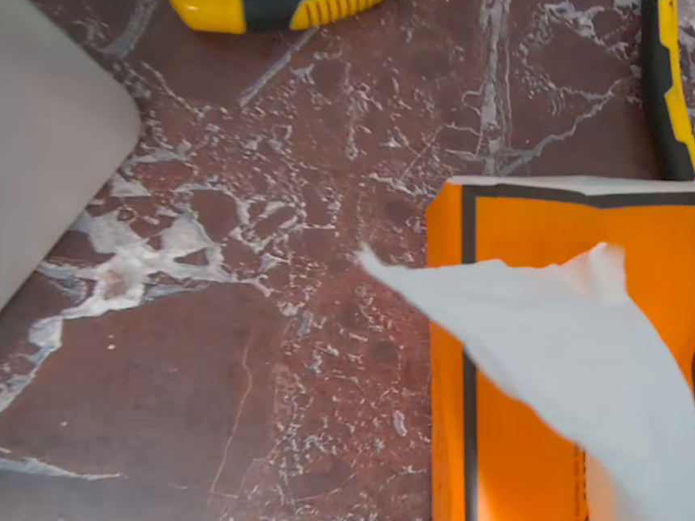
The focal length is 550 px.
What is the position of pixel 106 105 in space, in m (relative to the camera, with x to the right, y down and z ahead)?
(-0.065, -0.041, 0.191)

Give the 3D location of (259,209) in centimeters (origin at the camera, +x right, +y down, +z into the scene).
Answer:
(-2.9, -1.6, 22.2)

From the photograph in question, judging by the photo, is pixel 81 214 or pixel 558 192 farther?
pixel 81 214

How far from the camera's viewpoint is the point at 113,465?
221 millimetres

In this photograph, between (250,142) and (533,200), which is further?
(250,142)

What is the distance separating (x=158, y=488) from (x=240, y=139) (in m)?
0.123

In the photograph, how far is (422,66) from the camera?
222 mm

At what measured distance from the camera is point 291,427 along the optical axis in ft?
0.725

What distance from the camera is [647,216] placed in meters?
0.146

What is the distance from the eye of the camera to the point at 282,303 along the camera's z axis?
0.726 ft

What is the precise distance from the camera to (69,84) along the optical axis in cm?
16.3

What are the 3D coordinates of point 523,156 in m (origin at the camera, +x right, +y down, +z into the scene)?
(0.073, -0.041, 0.222)

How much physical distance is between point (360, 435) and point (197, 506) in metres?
0.062

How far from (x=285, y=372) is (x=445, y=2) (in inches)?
5.83

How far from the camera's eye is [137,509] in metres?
0.221

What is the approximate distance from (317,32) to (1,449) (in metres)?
0.174

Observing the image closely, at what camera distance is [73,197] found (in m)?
0.207

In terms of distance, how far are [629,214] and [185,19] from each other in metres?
0.154

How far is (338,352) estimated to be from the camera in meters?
0.221

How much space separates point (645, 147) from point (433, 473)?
159mm

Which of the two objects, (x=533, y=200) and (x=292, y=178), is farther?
(x=292, y=178)
